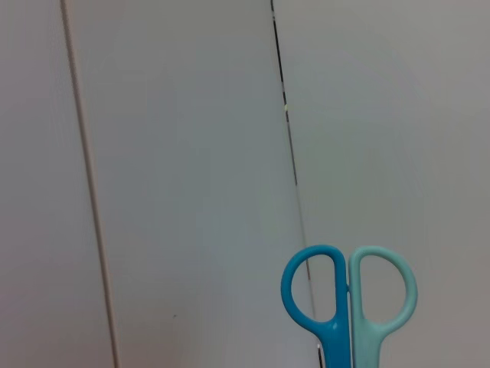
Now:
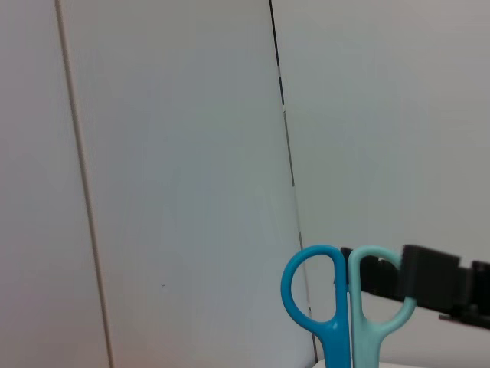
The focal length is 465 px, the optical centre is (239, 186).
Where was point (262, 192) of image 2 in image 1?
[266, 195]
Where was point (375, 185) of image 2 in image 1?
[380, 186]
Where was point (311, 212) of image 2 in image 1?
[314, 215]
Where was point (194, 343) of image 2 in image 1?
out of view
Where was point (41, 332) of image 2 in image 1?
out of view
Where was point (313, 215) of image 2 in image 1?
[315, 218]
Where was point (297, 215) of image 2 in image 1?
[299, 218]
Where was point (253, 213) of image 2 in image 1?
[257, 217]
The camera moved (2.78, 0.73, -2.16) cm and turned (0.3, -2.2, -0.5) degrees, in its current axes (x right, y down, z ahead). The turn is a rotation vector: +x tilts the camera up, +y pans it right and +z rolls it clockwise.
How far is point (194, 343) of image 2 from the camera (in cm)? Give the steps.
In image 1: out of view, so can't triangulate
Depth by eye ≈ 51.1 cm
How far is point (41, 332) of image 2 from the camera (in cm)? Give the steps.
In image 1: out of view, so can't triangulate
Depth by eye ≈ 36.0 cm
